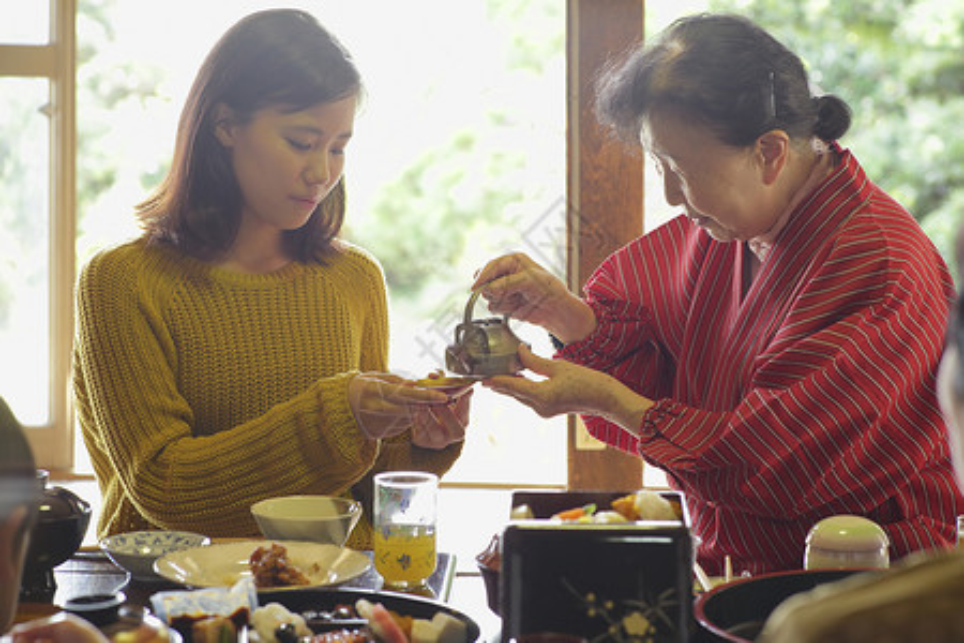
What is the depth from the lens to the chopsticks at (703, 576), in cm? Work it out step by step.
Opposite edges: (693, 563), (711, 589)
Real span across the line of sight ~ 3.9 cm
Apparent span = sqrt((711 - 693)**2 + (589 - 563)**2) = 32 px
Focal length ~ 1160 px
Depth = focal length * real span / apparent span = 1160 * 3.9 / 32 = 141.4 cm
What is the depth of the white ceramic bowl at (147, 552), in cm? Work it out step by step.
Opposite edges: (99, 546), (211, 541)
Real span across the line of sight ~ 15.8 cm
Apparent span = sqrt((211 - 99)**2 + (546 - 541)**2) = 112 px
Depth = focal length * real span / apparent span = 1160 * 15.8 / 112 = 163.6 cm
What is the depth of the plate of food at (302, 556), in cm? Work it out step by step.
Opposite edges: (155, 562), (370, 567)
Real span across the line of sight ~ 29.0 cm
Apparent span = sqrt((370 - 155)**2 + (567 - 562)**2) = 215 px
Depth = focal length * real span / apparent span = 1160 * 29.0 / 215 = 156.5 cm
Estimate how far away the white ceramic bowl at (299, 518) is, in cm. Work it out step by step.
Opposite edges: (250, 508), (360, 519)
Real span across the line of sight ~ 16.1 cm
Apparent span = sqrt((360 - 250)**2 + (519 - 508)**2) = 111 px
Depth = focal length * real span / apparent span = 1160 * 16.1 / 111 = 168.3 cm
